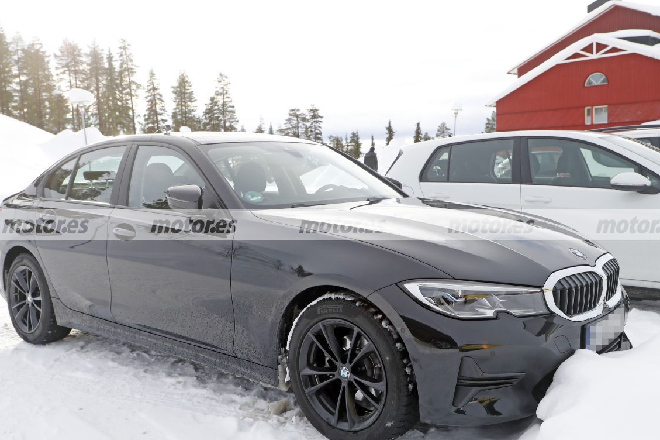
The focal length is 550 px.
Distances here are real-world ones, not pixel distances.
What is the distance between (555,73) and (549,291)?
28880mm

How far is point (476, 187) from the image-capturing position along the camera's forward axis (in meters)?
5.67

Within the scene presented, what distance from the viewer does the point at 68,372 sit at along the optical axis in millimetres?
3749

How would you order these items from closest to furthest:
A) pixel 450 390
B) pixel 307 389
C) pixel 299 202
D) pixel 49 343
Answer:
1. pixel 450 390
2. pixel 307 389
3. pixel 299 202
4. pixel 49 343

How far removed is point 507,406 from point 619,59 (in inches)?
1131

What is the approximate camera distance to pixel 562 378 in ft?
7.58

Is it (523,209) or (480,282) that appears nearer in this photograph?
(480,282)

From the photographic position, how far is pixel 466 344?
89.5 inches

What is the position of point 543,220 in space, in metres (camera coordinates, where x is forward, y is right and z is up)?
(3.34, 1.31, 0.00)

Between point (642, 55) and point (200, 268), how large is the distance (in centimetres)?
2831

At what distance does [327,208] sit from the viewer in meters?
3.17

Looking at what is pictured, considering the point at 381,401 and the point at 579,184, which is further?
the point at 579,184

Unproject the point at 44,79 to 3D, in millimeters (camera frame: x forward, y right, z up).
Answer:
(61795, -31628, 15495)

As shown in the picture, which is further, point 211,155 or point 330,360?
point 211,155

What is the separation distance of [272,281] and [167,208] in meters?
1.02

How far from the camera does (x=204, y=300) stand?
3081 mm

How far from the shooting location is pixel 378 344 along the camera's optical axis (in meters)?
2.43

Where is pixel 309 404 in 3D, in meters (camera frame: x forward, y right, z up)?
(2.73, -0.10, -0.92)

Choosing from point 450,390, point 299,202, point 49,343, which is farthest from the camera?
point 49,343

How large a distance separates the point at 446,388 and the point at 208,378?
5.91 feet

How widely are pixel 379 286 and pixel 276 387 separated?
92cm

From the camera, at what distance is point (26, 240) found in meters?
4.36

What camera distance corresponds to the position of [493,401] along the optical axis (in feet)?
7.59
